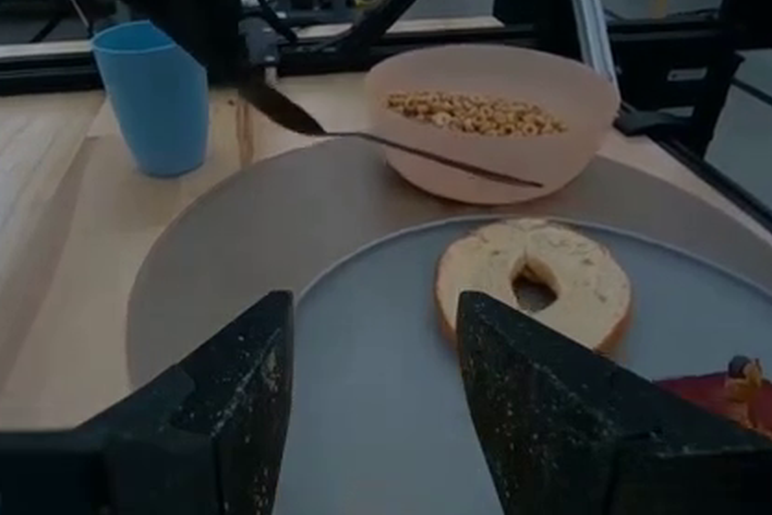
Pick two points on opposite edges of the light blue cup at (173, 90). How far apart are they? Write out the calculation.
Real size ≈ 6.8 cm
Endpoints: (115, 112), (206, 79)
Size in pixels = √((206 - 115)² + (112 - 79)²) = 97 px
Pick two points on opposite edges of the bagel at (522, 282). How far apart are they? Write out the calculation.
Real size ≈ 9.7 cm
Endpoints: (436, 277), (630, 289)
Size in pixels = √((630 - 436)² + (289 - 277)²) = 194 px
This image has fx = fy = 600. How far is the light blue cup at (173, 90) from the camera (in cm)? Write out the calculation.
Distance from the camera = focal length × real size / size in pixels = 600 × 6.8 / 97 = 42.1 cm
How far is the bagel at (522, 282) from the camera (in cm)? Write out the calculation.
Distance from the camera = focal length × real size / size in pixels = 600 × 9.7 / 194 = 30.0 cm
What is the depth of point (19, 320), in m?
0.33
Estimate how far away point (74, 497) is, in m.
0.03
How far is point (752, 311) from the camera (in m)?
0.30
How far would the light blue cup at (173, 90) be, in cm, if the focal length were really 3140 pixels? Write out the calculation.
Distance from the camera = focal length × real size / size in pixels = 3140 × 6.8 / 97 = 220.1 cm
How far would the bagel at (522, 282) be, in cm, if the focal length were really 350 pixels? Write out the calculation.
Distance from the camera = focal length × real size / size in pixels = 350 × 9.7 / 194 = 17.5 cm
